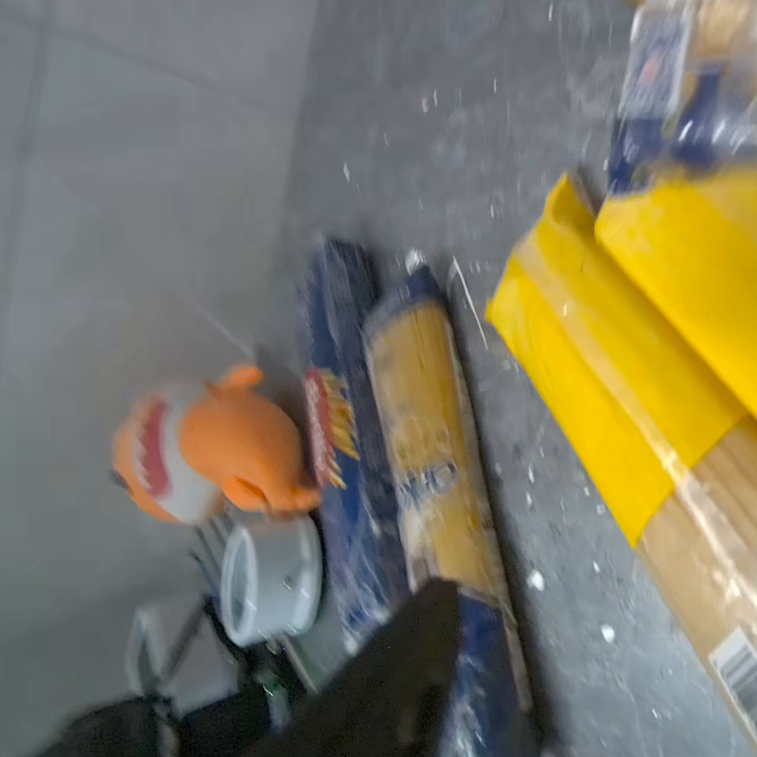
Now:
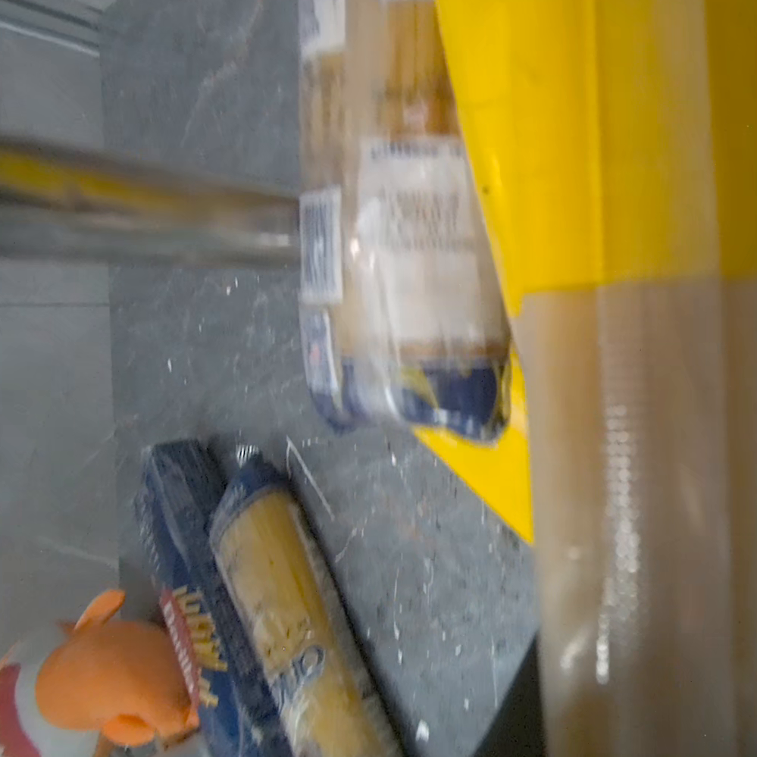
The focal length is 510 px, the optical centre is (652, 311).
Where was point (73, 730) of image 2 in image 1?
[201, 475]
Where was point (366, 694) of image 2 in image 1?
[486, 525]
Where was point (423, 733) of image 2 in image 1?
[536, 582]
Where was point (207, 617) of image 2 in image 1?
[348, 405]
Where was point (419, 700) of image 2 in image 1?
[540, 548]
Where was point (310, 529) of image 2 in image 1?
[459, 351]
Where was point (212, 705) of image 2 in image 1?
[339, 486]
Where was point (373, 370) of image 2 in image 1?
[754, 80]
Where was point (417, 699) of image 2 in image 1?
[537, 546]
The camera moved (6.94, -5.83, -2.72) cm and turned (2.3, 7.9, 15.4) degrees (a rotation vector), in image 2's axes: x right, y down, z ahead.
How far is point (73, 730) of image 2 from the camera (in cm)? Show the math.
In image 1: (201, 475)
Lens distortion: small, but non-square pixels can throw off triangulation
Estimated depth ≈ 41.3 cm
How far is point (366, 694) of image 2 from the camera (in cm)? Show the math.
In image 1: (486, 525)
Lens distortion: small, but non-square pixels can throw off triangulation
Estimated depth ≈ 29.2 cm
